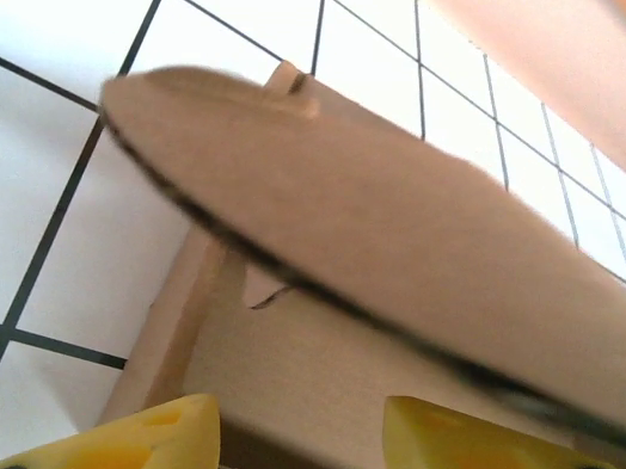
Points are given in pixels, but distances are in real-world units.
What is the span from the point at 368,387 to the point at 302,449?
0.04m

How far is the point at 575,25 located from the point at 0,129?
21.54 inches

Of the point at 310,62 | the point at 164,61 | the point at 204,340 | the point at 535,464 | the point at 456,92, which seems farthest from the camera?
the point at 456,92

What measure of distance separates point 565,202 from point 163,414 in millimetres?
471

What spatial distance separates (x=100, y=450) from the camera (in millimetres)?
69

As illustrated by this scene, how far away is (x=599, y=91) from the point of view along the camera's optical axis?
56.9 centimetres

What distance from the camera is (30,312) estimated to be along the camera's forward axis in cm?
15.1

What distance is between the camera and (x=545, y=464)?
0.216ft

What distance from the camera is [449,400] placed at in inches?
9.60

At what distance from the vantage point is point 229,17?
0.28 metres

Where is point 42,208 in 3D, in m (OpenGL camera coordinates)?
(-0.098, 0.010, -0.167)

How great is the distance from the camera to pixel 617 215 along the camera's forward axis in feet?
1.76

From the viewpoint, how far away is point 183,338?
6.57 inches

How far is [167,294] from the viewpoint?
0.18 metres

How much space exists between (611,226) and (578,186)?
58mm

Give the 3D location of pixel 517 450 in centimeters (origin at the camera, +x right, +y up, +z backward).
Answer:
(3.1, -3.3, -7.1)

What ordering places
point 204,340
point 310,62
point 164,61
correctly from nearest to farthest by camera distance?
point 204,340, point 164,61, point 310,62

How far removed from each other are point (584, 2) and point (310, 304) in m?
0.47

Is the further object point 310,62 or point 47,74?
point 310,62

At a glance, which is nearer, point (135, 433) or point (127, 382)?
point (135, 433)

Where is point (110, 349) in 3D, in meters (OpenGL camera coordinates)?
(-0.071, -0.040, -0.161)

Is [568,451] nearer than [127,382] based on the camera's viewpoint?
Yes

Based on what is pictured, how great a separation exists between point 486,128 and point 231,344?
0.33 m
